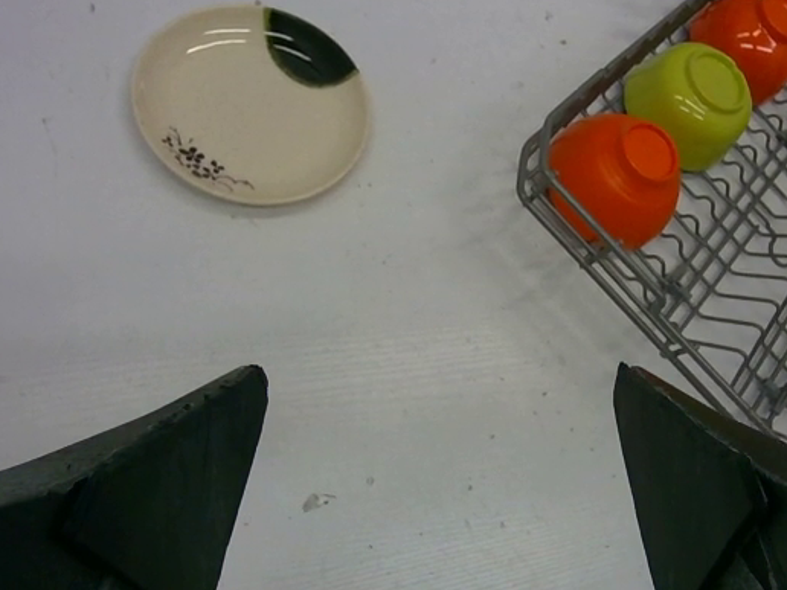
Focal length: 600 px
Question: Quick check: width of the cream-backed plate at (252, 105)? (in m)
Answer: ~0.150 m

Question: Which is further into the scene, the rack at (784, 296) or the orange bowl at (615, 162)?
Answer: The rack

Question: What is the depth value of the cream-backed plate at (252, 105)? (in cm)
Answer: ~40.5 cm

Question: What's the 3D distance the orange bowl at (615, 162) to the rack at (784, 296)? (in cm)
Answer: ~22.1 cm

